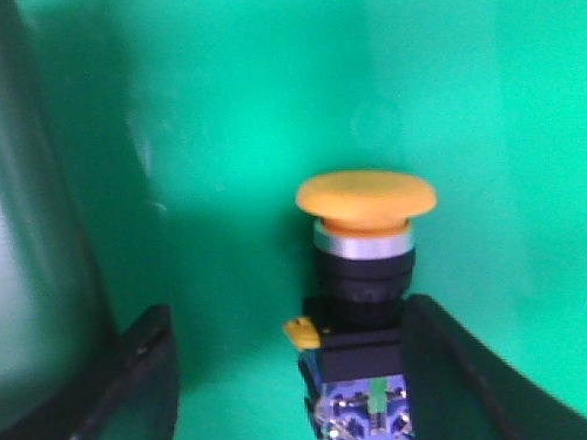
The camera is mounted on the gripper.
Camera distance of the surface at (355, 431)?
That's 126mm.
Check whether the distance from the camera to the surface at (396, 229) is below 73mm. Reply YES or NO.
NO
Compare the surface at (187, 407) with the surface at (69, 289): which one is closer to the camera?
Closer: the surface at (69, 289)
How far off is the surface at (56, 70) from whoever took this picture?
Looks like 109mm.
